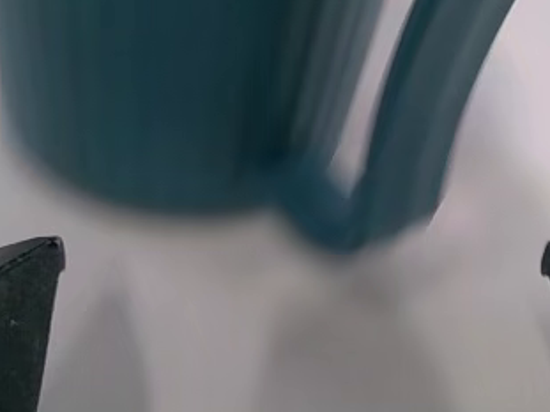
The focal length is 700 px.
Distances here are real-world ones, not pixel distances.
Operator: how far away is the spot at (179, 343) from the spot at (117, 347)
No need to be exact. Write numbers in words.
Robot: ten millimetres
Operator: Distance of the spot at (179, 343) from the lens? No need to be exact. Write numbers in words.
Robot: one hundred eighteen millimetres
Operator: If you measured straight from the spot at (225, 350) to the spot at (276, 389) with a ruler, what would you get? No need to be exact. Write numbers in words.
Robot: eleven millimetres
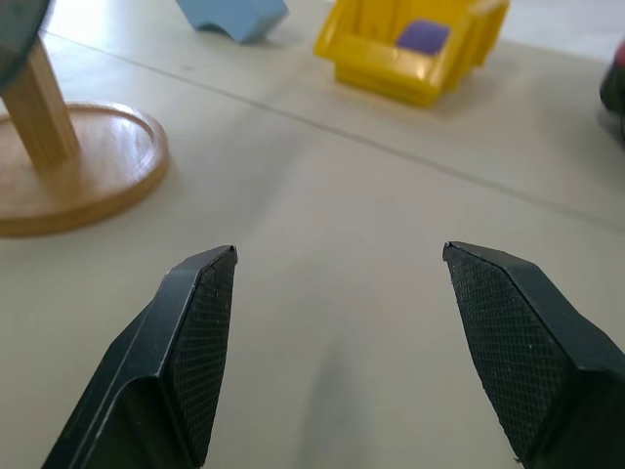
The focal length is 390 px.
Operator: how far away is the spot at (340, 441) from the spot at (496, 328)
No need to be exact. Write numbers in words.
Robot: seventy-five millimetres
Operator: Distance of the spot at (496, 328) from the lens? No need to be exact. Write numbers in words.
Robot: seventy-six millimetres
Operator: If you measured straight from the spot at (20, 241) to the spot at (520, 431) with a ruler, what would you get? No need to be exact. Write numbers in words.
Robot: two hundred twenty-one millimetres
